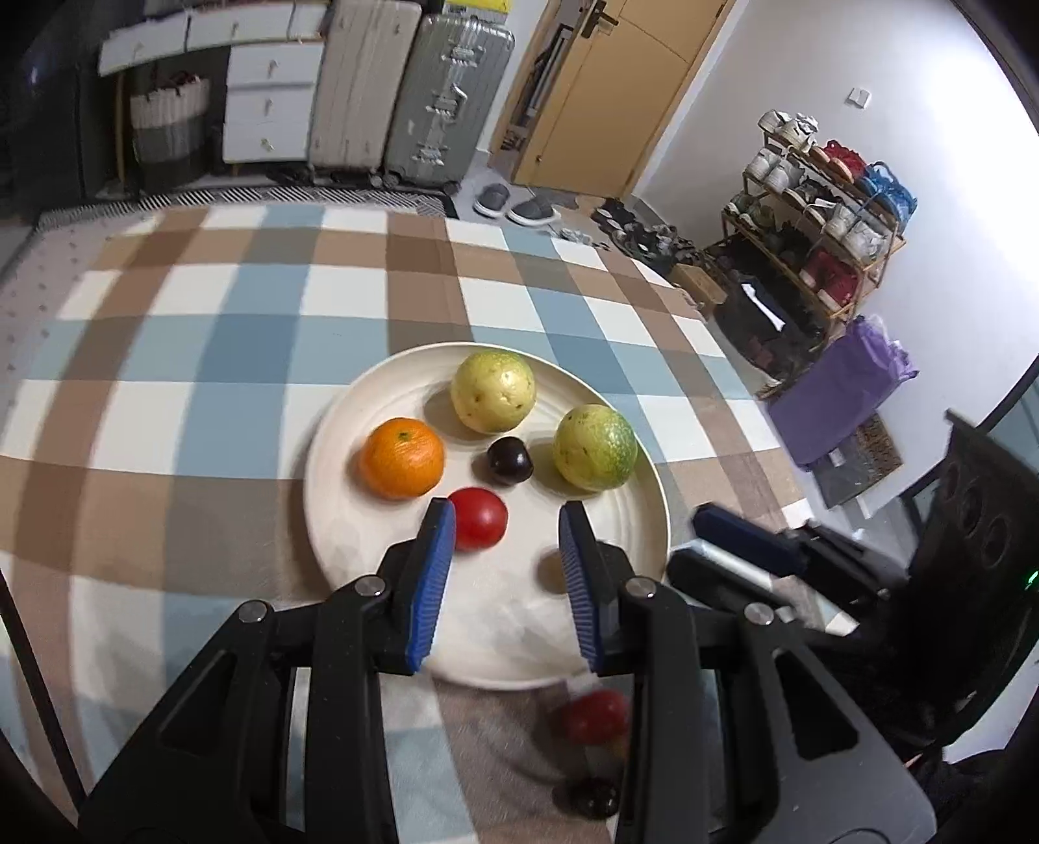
Operator: Is a small cleared corner of the counter enough for the dark plum if it's enough for the green fruit at (595, 448)?
Robot: yes
Operator: If the green fruit at (595, 448) rested centered on top of the dark plum, would it hide the dark plum from a camera looking straight down?
Robot: yes
